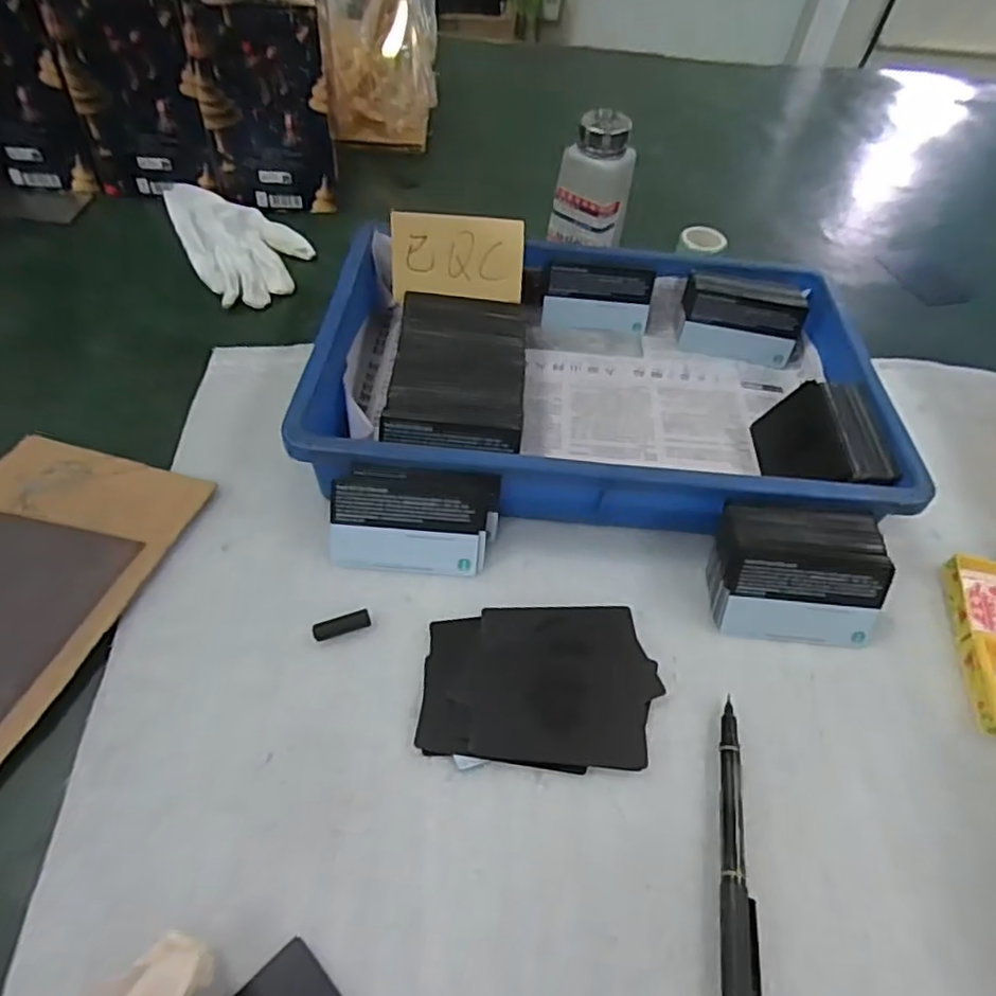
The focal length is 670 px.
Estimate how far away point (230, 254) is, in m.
0.58
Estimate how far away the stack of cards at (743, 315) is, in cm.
52.1
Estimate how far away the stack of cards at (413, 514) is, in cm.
38.8
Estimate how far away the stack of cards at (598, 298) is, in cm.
53.5
